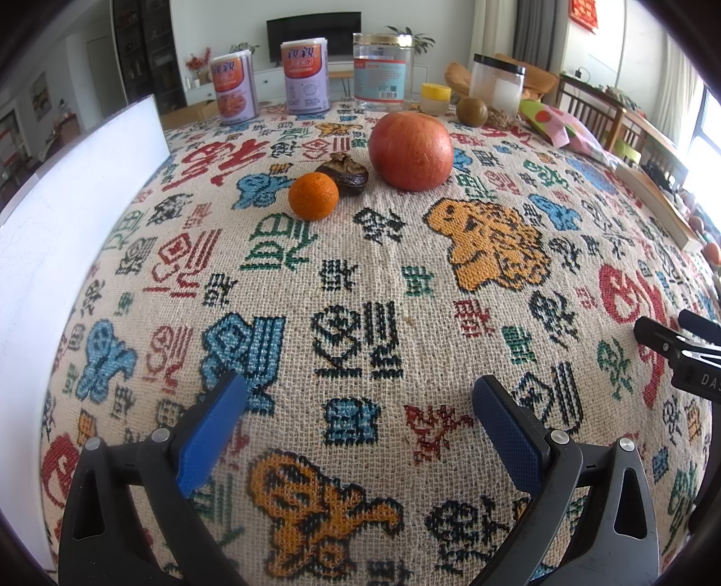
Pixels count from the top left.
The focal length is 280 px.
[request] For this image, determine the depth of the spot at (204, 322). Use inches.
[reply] 5.2 in.
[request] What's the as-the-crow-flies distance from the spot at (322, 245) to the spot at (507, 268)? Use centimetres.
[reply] 11.5 cm.
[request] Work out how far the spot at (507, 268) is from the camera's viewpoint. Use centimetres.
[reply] 15.3 cm.
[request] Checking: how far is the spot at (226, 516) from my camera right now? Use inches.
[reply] 3.0 in.
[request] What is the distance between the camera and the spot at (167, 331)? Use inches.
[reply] 5.1 in.
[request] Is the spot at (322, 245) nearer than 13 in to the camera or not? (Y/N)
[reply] Y.
